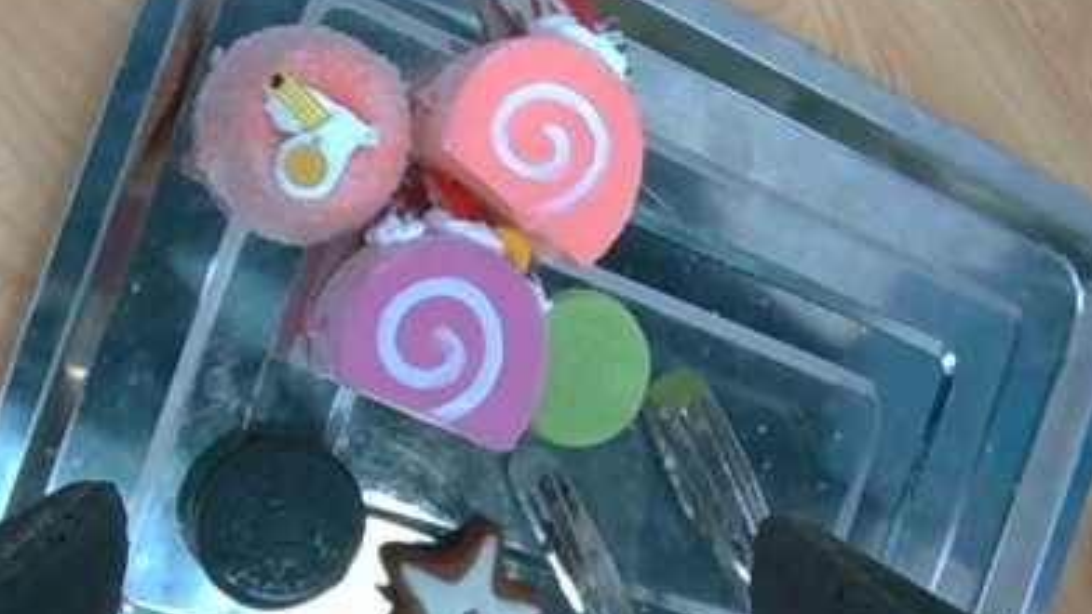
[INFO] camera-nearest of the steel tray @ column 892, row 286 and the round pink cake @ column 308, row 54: the round pink cake
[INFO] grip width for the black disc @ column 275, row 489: 5 centimeters
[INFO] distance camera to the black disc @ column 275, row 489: 32 centimeters
